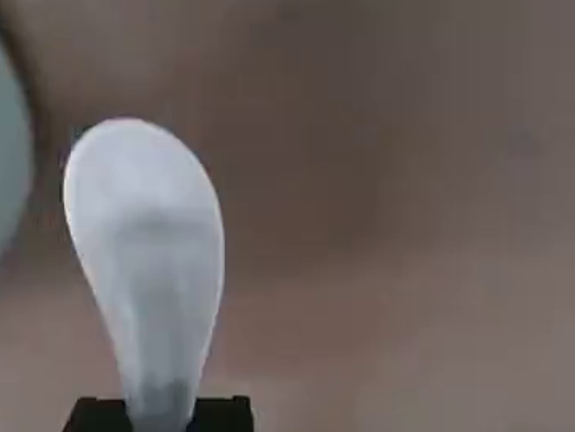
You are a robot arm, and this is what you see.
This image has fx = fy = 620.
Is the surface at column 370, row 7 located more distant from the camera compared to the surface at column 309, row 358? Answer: No
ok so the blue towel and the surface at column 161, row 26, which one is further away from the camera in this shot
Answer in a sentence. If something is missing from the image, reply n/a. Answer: n/a
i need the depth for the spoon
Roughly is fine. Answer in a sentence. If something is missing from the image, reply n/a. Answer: The spoon sits 14 cm from the camera.
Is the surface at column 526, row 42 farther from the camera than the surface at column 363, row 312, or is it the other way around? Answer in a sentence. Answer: Of the surface at column 526, row 42 and the surface at column 363, row 312, the one sitting further away is the surface at column 363, row 312.
